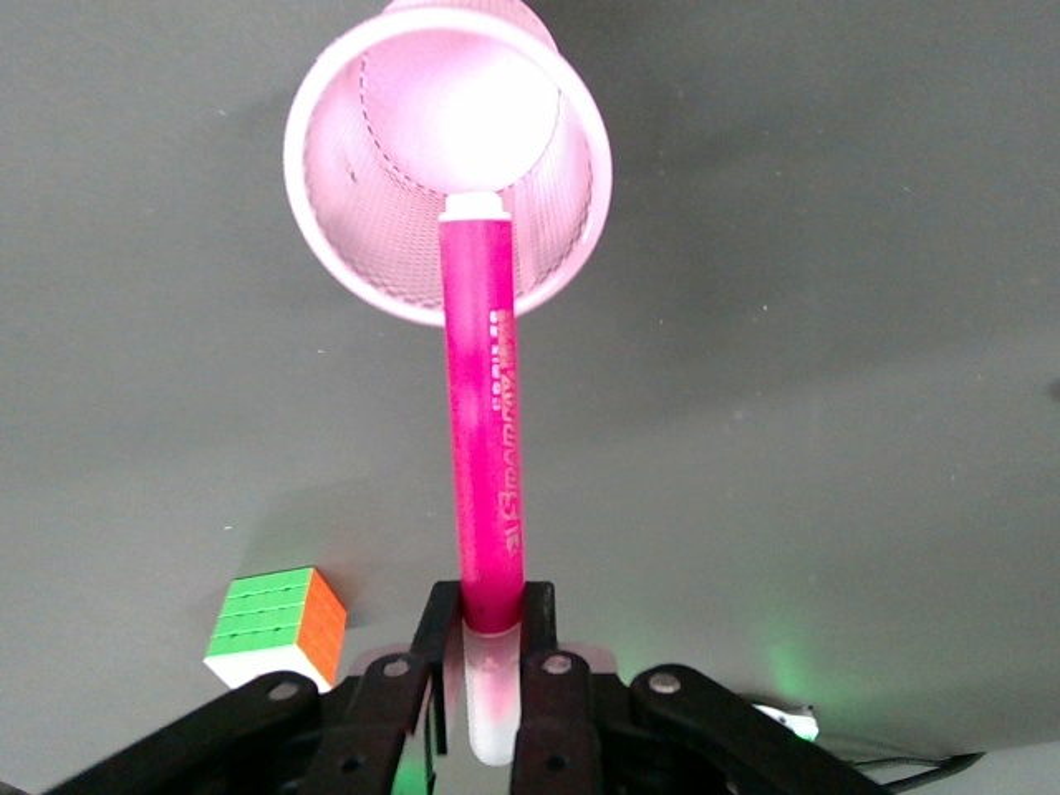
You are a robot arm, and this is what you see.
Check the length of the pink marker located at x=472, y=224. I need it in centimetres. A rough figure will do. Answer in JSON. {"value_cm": 10}
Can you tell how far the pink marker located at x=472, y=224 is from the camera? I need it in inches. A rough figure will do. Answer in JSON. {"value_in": 5}
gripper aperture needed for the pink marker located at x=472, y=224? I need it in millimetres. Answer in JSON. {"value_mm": 14}
